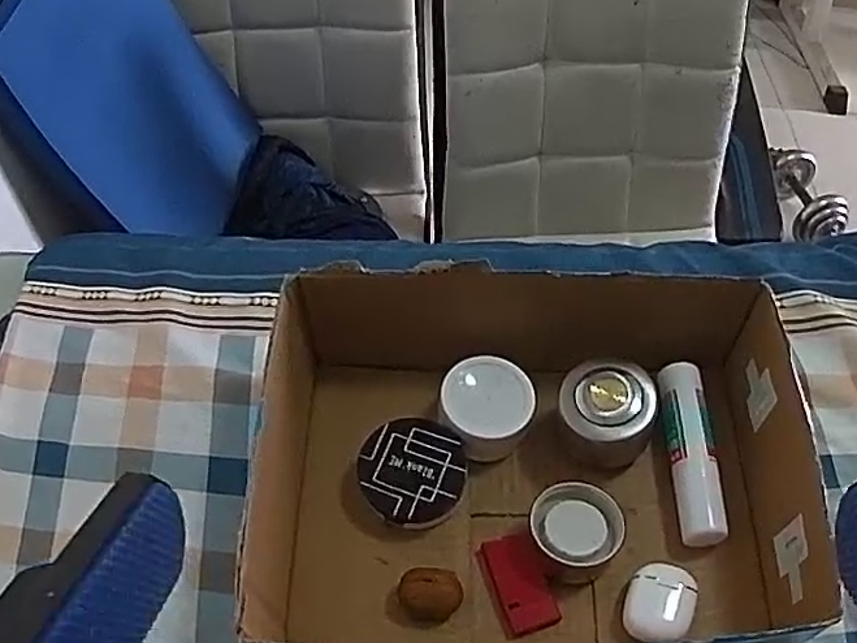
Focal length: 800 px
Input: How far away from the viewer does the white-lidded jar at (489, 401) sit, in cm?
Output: Approximately 54cm
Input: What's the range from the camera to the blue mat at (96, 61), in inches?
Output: Approximately 30in
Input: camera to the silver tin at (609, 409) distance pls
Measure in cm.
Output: Approximately 52cm
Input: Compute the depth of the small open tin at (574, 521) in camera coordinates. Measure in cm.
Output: Approximately 49cm
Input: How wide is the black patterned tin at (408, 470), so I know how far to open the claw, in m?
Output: Approximately 0.07m
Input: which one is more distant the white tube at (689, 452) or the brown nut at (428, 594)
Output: The white tube
